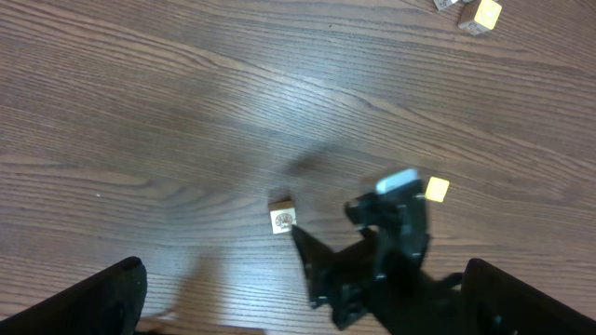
Distance of pixel (480, 90) from the lens?
A. 417 mm
B. 90 mm
C. 194 mm
A
I want the one farther from the camera, pixel (230, 18) or the small plain yellow wooden cube seen at (436, 190).
A. the small plain yellow wooden cube seen at (436, 190)
B. pixel (230, 18)
A
Depth to pixel (139, 99), please.
A. 193 mm
B. 340 mm
C. 1054 mm
D. 599 mm
B
Camera-to-pixel (20, 151) range?
A. 593 mm
B. 1072 mm
C. 328 mm
D. 1937 mm
C
What's the camera's distance to pixel (473, 86)?
A. 2261 mm
B. 1284 mm
C. 729 mm
D. 414 mm
D
Depth to pixel (343, 36), please.
A. 369 mm
B. 116 mm
C. 207 mm
A
Let me check the distance from pixel (139, 99) to the small plain yellow wooden cube seen at (436, 190).
A. 204 mm
B. 713 mm
C. 381 mm
C
